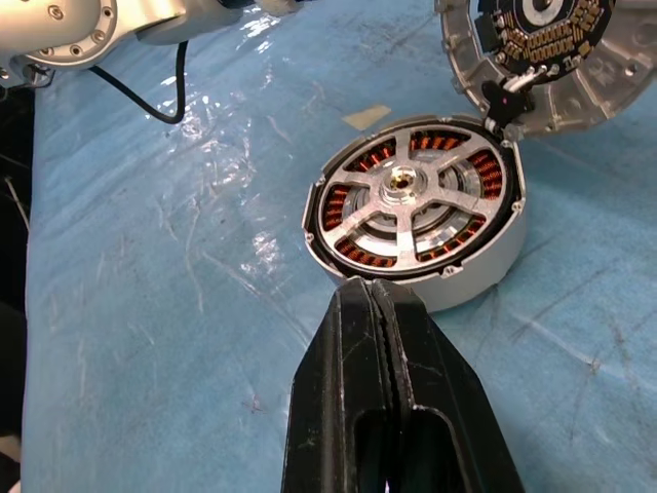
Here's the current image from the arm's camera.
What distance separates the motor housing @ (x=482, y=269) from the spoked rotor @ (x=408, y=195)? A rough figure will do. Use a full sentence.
In the real scene, the motor housing @ (x=482, y=269) and the spoked rotor @ (x=408, y=195) are separated by 4 centimetres, point to point.

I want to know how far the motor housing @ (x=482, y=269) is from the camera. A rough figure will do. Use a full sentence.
Measured from the camera, the motor housing @ (x=482, y=269) is 15 centimetres away.

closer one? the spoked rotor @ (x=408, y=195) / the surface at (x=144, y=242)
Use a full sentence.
Between the spoked rotor @ (x=408, y=195) and the surface at (x=144, y=242), the one closer to the camera is the spoked rotor @ (x=408, y=195).

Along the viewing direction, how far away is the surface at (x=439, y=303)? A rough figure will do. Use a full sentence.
The surface at (x=439, y=303) sits 16 centimetres from the camera.

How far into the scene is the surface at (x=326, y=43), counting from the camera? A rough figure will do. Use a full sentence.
Looking through the camera, the surface at (x=326, y=43) is about 36 centimetres away.

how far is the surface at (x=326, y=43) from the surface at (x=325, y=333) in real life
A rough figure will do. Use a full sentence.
The distance of the surface at (x=325, y=333) from the surface at (x=326, y=43) is about 35 centimetres.

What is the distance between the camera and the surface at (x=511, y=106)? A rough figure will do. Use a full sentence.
Relative to the camera, the surface at (x=511, y=106) sits at a depth of 15 centimetres.

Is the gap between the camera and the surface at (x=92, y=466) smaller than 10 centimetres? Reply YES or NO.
NO.

